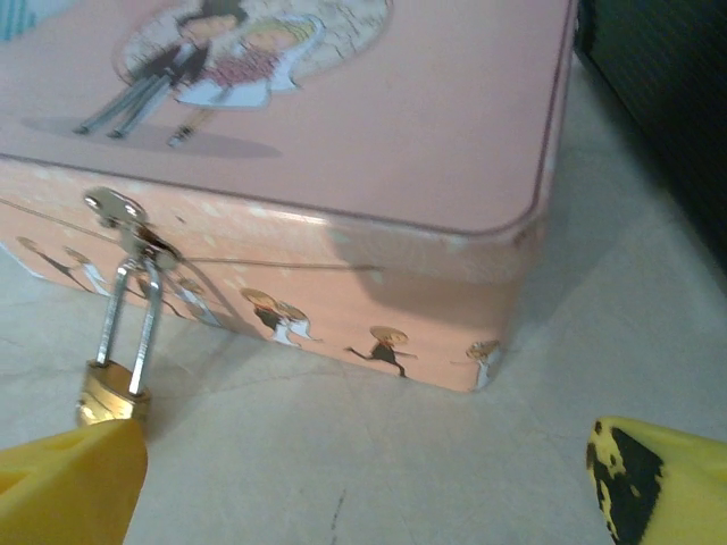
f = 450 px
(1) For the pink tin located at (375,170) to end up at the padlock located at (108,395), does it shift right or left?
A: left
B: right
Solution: A
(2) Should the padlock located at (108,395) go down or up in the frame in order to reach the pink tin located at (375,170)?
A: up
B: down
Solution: A
